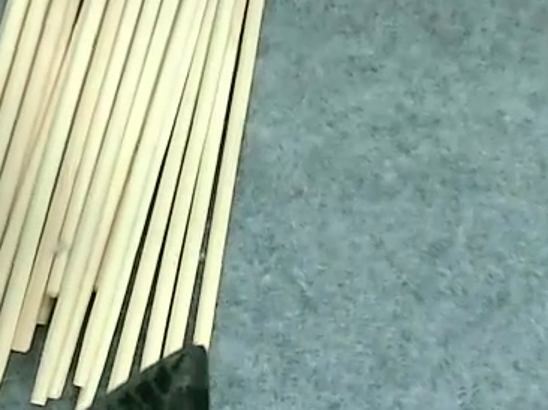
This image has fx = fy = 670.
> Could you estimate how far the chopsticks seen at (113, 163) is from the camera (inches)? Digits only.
9.2
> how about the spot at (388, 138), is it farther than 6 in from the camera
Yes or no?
yes
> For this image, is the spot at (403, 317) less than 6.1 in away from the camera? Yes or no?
no
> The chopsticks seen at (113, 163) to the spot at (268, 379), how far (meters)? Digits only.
0.091
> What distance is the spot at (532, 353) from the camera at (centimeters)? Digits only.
23.7
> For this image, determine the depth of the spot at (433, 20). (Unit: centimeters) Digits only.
26.9
